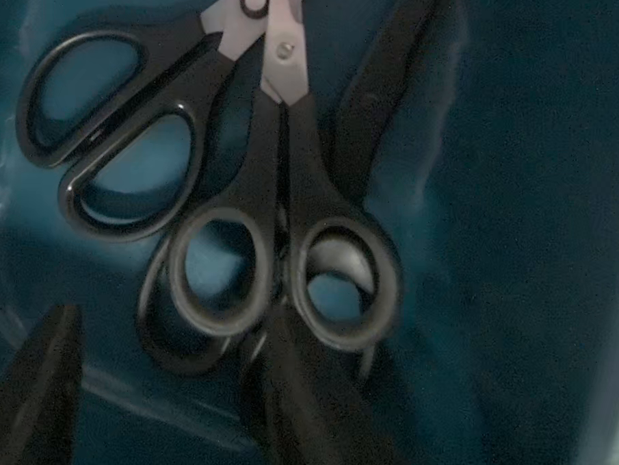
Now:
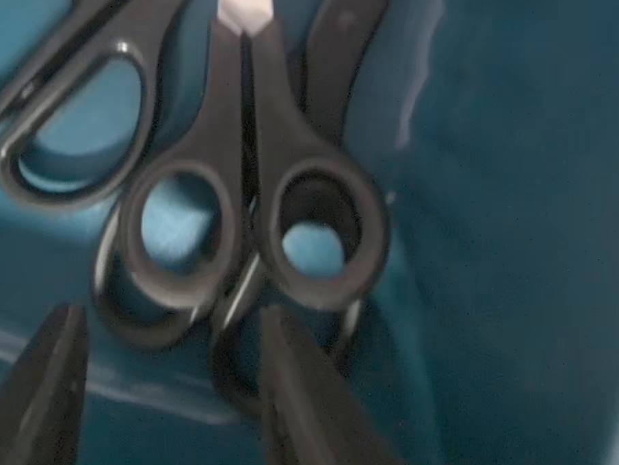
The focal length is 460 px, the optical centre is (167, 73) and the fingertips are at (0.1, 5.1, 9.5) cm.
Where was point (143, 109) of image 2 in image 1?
[192, 161]
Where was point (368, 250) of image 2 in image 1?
[383, 301]
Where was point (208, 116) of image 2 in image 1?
[248, 171]
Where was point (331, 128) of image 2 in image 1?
[354, 191]
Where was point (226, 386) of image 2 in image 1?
[251, 420]
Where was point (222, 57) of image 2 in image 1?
[263, 121]
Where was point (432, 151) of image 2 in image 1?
[442, 216]
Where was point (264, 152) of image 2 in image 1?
[295, 206]
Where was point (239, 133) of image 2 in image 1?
[274, 188]
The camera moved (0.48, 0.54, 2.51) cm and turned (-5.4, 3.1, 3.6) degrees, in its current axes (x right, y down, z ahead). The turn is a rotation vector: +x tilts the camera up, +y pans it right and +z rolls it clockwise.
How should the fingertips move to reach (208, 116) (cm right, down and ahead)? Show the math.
Same point in image 1: (248, 171)
Lens distortion: small, but non-square pixels can throw off triangulation
Depth by eye ≈ 11.7 cm
Right of the camera = (x - centre x) × depth / focal length = (208 - 167) × 11.7 / 460 = 1.0 cm
Down from the camera = (y - centre y) × depth / focal length = (116 - 73) × 11.7 / 460 = 1.1 cm
From the fingertips = (right, down, depth) - fingertips = (1.0, 1.1, 11.7) - (0.1, 5.1, 9.5) = (0.9, -4.0, 2.2) cm
Between the fingers? no
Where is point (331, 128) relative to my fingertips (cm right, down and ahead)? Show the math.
Same point in image 1: (354, 191)
Lens distortion: small
Without the rotation = (354, 191) rotated by (5.4, -3.1, -3.6) degrees = (328, 133)
Shift in y = 133 - 128 = 5 px, too small to triangulate
Depth by eye ≈ 11.9 cm
Right of the camera = (x - centre x) × depth / focal length = (331 - 167) × 11.9 / 460 = 4.2 cm
Down from the camera = (y - centre y) × depth / focal length = (128 - 73) × 11.9 / 460 = 1.4 cm
From the fingertips = (right, down, depth) - fingertips = (4.2, 1.4, 11.9) - (0.1, 5.1, 9.5) = (4.1, -3.7, 2.4) cm
Between the fingers? no
